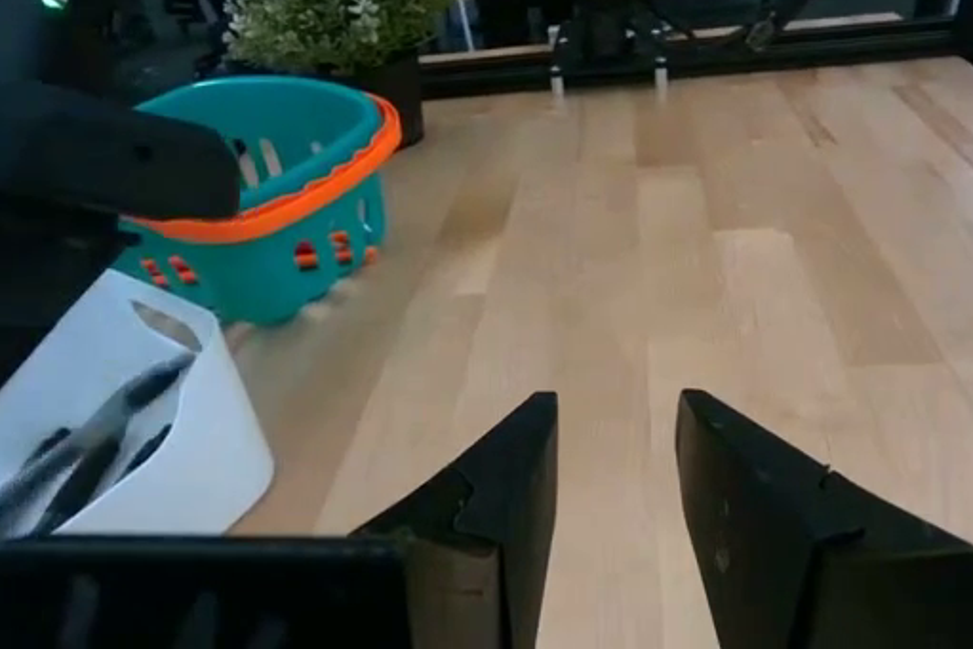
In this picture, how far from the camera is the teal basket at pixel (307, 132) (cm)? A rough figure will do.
45 cm
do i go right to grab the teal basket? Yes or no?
no
